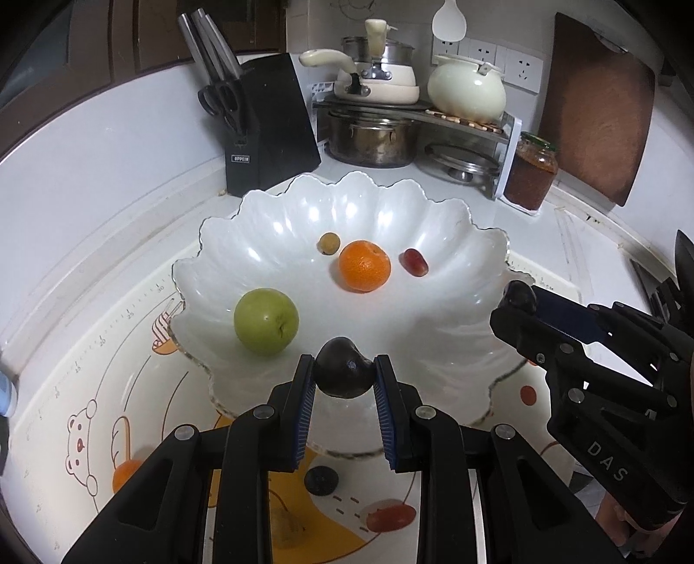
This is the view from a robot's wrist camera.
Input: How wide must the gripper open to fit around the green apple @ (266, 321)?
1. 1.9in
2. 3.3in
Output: 1
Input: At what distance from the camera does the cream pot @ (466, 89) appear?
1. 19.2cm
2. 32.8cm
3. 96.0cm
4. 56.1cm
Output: 2
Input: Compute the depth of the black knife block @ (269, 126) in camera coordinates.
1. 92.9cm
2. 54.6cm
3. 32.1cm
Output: 3
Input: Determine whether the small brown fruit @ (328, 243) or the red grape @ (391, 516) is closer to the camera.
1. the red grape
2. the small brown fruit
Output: 1
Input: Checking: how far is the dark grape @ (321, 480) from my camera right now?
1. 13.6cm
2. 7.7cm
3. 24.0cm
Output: 1
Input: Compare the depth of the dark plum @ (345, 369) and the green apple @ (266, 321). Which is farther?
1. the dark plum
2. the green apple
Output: 2
